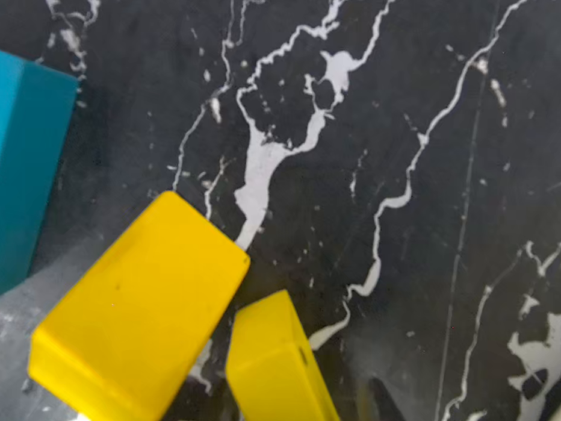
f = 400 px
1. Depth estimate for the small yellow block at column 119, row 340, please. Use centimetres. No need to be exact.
8 cm or so.
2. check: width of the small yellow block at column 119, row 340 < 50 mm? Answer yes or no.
Yes
